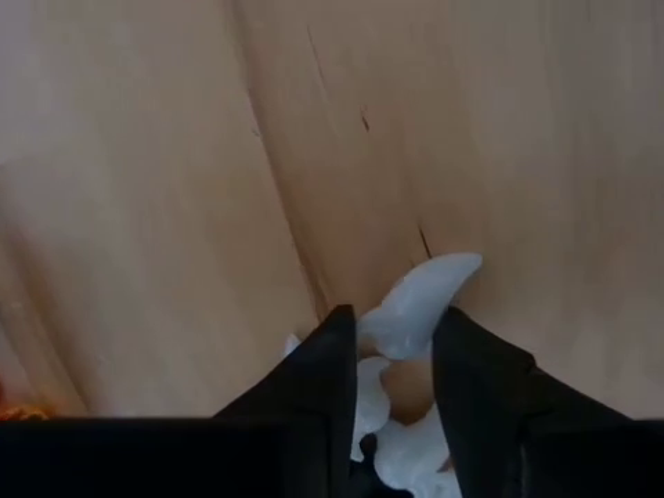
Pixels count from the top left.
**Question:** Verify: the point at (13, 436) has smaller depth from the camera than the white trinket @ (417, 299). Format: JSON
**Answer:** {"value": true}

